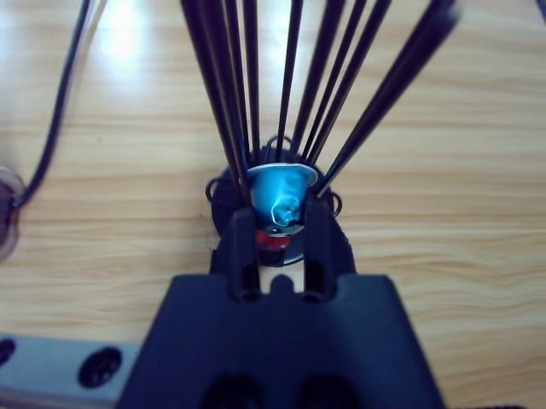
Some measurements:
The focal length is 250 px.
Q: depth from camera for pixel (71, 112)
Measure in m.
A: 0.235 m.
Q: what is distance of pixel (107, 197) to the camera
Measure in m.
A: 0.222 m.
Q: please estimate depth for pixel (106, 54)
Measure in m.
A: 0.252 m.
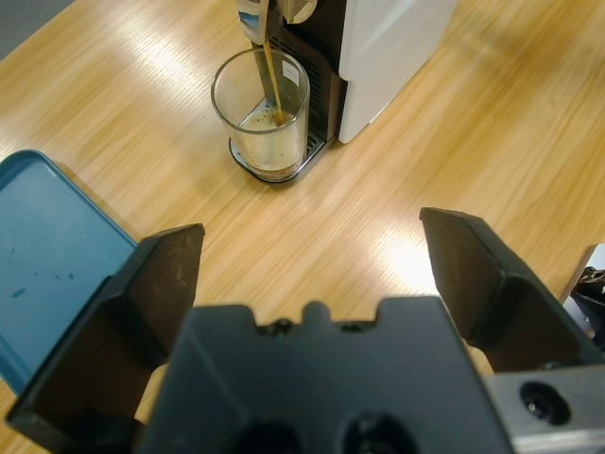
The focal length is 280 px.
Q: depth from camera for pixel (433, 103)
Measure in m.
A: 0.330 m.
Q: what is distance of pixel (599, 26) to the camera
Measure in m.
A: 0.365 m.
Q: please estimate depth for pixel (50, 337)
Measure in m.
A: 0.266 m.
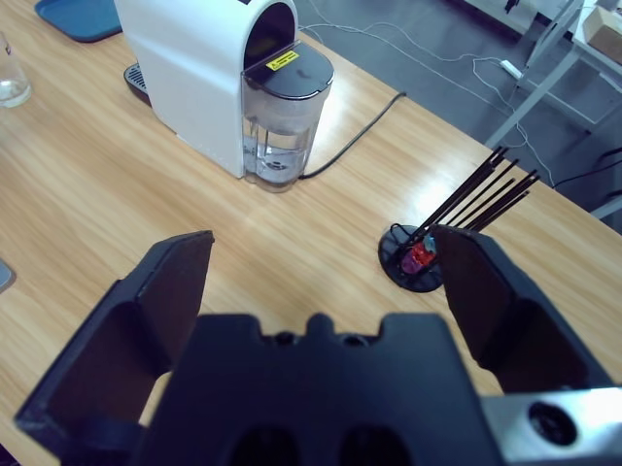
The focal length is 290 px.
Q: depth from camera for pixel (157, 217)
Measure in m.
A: 0.381 m.
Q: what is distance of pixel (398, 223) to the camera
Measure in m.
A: 0.466 m.
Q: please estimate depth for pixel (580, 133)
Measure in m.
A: 2.275 m.
